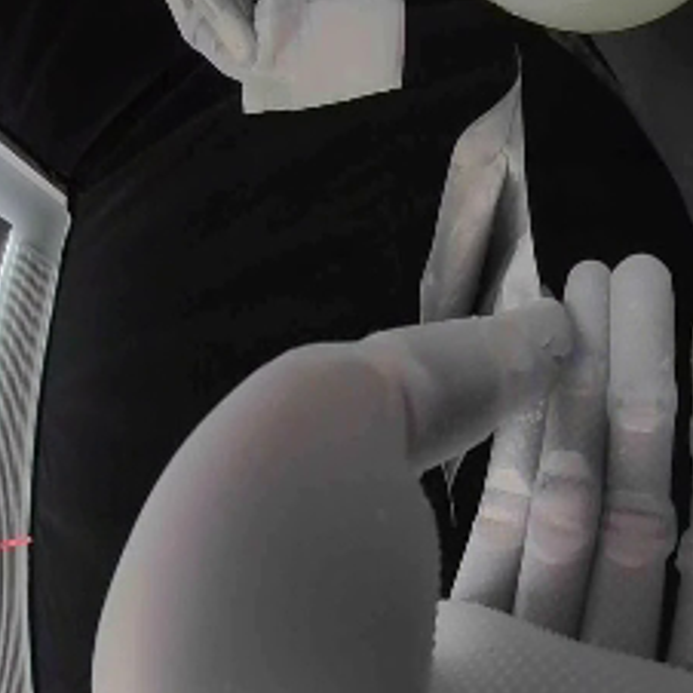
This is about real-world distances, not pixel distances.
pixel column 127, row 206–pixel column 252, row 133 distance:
19.4 inches
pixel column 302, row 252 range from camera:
32.7 inches
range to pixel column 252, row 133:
39.9 inches
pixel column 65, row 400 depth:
44.3 inches
